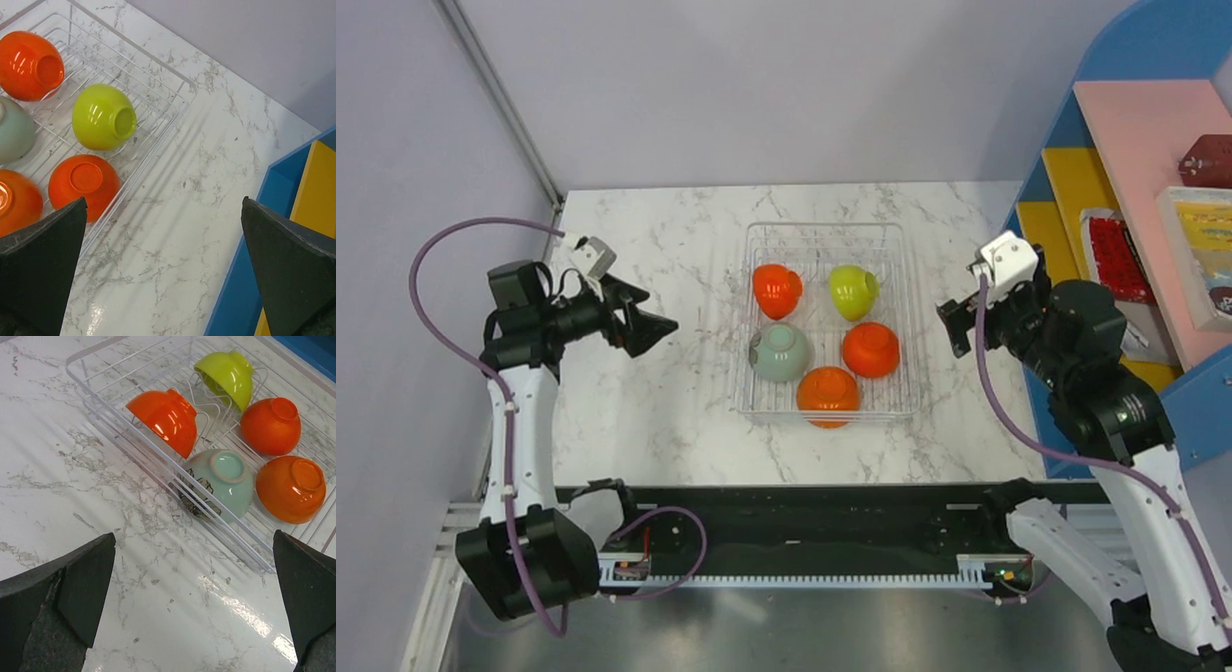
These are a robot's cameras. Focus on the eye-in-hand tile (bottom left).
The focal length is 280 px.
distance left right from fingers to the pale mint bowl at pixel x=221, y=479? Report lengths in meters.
right: 0.03 meters

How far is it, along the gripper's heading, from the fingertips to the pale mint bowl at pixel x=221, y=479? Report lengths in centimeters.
17 centimeters

